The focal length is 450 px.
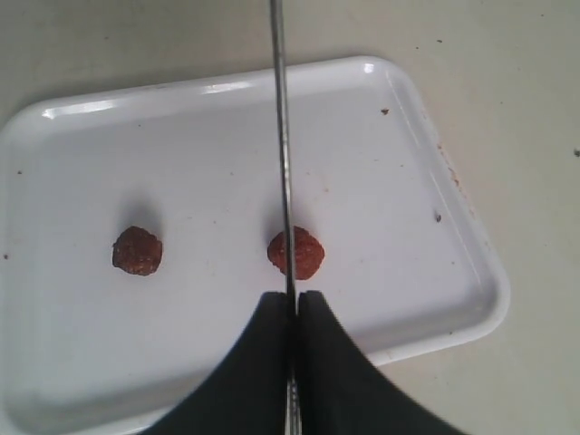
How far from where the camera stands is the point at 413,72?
31.6 centimetres

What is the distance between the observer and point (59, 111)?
0.896 ft

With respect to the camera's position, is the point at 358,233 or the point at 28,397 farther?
the point at 358,233

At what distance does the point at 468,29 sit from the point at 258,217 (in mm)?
226

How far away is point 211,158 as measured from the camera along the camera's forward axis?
27.2cm

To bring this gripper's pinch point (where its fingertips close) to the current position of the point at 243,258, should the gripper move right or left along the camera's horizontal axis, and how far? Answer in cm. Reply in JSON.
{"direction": "left", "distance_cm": 2.6}

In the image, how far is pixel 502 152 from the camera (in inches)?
11.45

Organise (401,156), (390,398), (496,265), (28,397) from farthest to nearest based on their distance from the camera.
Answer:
(401,156) > (496,265) > (28,397) > (390,398)

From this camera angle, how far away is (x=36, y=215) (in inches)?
9.79

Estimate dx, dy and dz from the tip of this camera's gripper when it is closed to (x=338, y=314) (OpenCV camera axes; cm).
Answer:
(2.5, 2.6, 11.4)

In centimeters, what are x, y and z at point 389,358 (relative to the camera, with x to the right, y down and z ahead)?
(4.9, 7.7, 21.8)

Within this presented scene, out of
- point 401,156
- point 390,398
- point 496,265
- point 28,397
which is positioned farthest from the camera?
point 401,156

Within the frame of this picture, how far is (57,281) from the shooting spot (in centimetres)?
23.3

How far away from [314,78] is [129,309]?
18.4cm

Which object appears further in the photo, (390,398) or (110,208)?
(110,208)

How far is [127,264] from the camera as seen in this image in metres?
0.23

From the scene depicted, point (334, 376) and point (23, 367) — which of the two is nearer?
point (334, 376)

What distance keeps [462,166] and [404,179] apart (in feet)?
0.14

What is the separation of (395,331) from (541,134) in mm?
173

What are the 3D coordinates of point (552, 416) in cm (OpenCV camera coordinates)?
(12.9, 10.6, 22.0)

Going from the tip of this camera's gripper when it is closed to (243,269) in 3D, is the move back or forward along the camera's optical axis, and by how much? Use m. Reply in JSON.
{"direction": "forward", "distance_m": 0.121}

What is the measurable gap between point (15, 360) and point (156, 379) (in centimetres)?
6.8

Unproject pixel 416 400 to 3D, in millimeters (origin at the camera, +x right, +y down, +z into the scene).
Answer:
(62, 98, 219)

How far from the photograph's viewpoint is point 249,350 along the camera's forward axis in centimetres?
8.5

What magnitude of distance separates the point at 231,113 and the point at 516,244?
0.19m

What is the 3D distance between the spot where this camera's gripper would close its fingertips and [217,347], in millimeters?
117

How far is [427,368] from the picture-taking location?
22.6 centimetres
